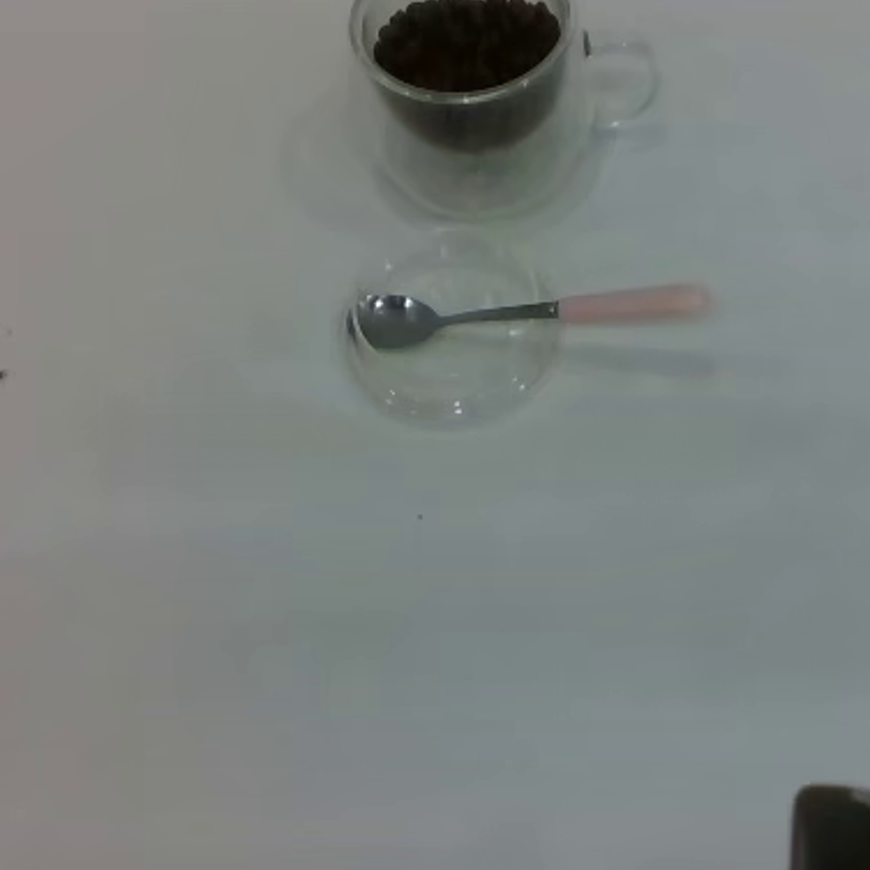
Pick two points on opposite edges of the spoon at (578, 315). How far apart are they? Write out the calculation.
True size: about 13.5 cm
Endpoints: (358, 322), (700, 312)
Size in pixels = sqrt((700 - 358)^2 + (322 - 312)^2) = 342 px
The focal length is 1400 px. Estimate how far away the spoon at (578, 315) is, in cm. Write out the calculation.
Distance from the camera = focal length * true size / size in pixels = 1400 * 13.5 / 342 = 55.3 cm
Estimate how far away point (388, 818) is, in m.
0.464
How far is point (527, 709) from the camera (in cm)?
48.0
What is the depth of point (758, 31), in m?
0.624
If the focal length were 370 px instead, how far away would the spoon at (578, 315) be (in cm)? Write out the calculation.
Distance from the camera = focal length * true size / size in pixels = 370 * 13.5 / 342 = 14.6 cm
